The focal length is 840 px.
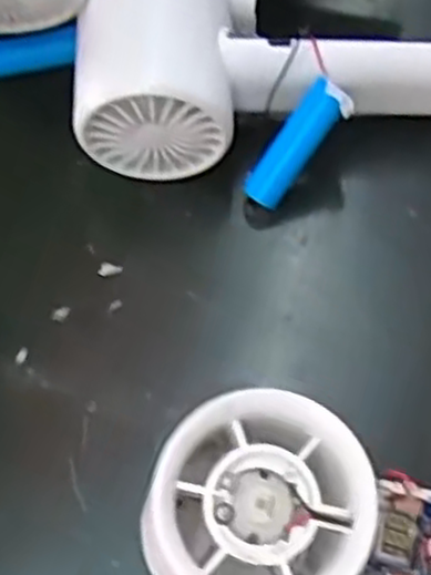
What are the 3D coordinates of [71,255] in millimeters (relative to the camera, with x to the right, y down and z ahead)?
(-52, -12, 315)

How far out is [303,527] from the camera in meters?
0.219

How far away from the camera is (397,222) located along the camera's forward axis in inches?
12.34

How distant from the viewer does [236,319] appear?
301 mm

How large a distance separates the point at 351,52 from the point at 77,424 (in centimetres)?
16.3

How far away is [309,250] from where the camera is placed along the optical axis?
12.17 inches

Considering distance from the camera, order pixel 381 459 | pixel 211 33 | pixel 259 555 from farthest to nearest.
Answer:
pixel 211 33
pixel 381 459
pixel 259 555

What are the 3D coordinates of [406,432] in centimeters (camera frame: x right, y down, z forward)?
(6.4, 4.9, 27.7)

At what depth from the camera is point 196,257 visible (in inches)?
12.29

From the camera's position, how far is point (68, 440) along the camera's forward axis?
28.3 cm

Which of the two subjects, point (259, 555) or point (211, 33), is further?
point (211, 33)

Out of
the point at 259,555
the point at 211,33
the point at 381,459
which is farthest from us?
the point at 211,33

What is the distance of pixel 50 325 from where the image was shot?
0.996ft

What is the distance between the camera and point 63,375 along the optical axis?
0.962ft

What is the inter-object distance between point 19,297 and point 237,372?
85 mm

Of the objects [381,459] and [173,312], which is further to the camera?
[173,312]

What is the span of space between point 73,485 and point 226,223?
0.111 m

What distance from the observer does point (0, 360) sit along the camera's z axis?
29.9 cm

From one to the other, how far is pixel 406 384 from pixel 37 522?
12.9 cm

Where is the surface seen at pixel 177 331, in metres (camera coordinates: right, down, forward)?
(-0.013, 0.016, 0.300)

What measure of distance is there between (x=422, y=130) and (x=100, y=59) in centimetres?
12.7

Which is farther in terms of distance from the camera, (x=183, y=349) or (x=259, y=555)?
(x=183, y=349)

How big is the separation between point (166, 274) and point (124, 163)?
4.5 cm
